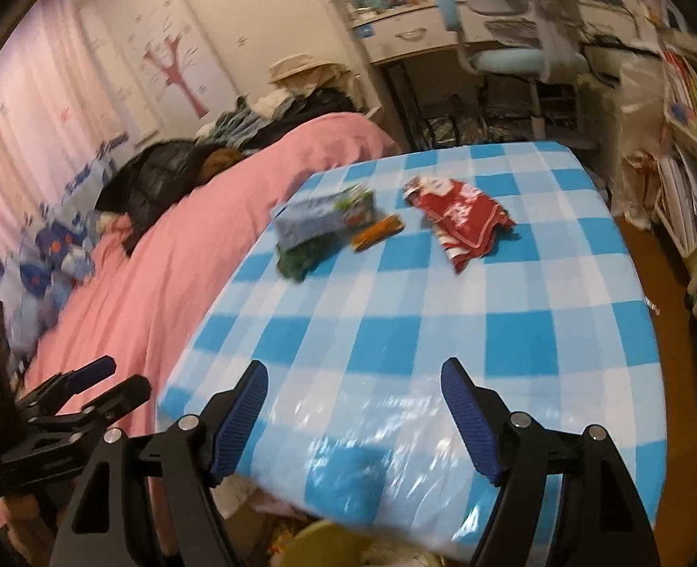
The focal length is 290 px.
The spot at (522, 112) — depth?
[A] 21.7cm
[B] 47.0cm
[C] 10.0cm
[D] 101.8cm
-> [D] 101.8cm
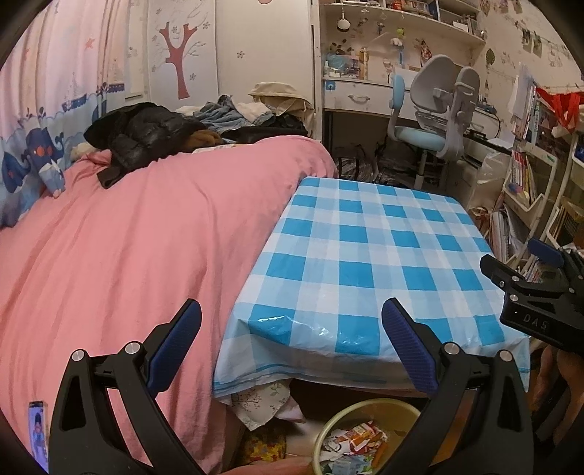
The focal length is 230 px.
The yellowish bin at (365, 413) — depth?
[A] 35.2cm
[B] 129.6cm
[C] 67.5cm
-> [A] 35.2cm
